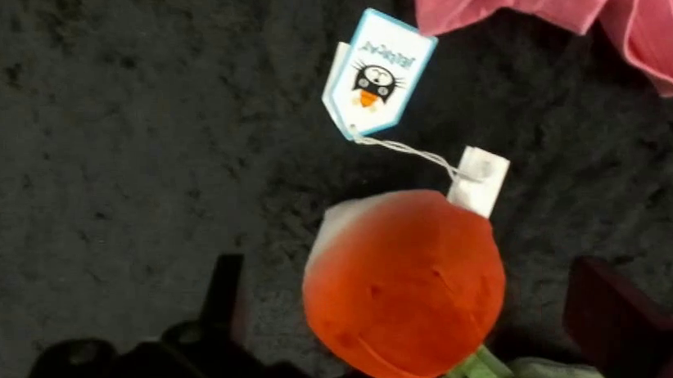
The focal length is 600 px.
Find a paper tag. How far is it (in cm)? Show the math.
Pixel: (371, 84)
Endpoints: (344, 133), (399, 21)
Apparent span = √((399 − 344)² + (133 − 21)²) = 125 px
Real span ≈ 5.4 cm
Distance = focal length × real span / apparent span = 600 × 5.4 / 125 = 25.9 cm
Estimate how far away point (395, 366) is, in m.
0.218
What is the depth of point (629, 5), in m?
0.230
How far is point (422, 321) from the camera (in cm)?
21.2
